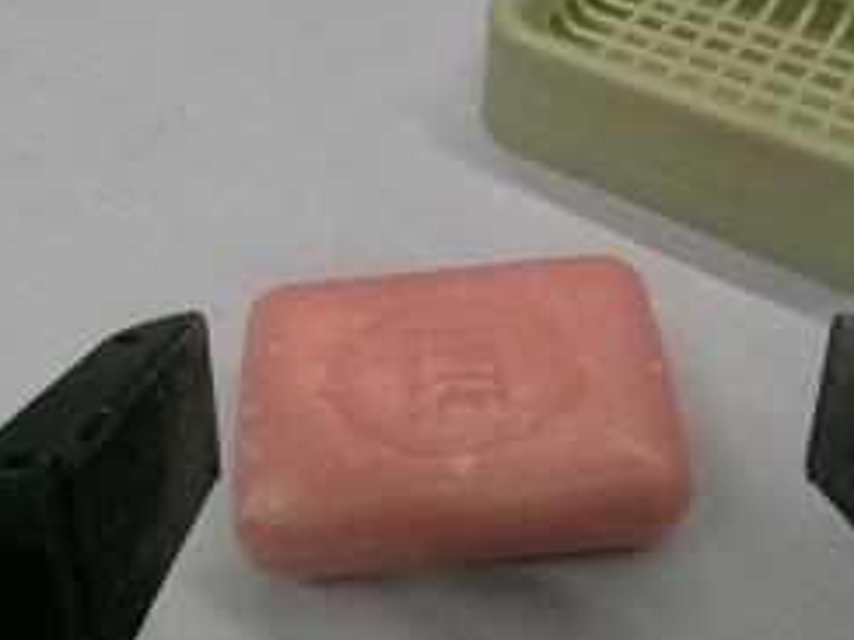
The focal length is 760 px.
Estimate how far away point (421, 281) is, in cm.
14.4
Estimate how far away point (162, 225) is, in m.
0.195
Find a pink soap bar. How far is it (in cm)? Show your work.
Position in the image: (460, 435)
Edges: (238, 437), (673, 395)
Apparent size = √((673 - 238)² + (437 - 395)²) = 437 px
Actual size ≈ 7.4 cm
Distance = focal length × actual size / apparent size = 760 × 7.4 / 437 = 12.9 cm
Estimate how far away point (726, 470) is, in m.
0.150
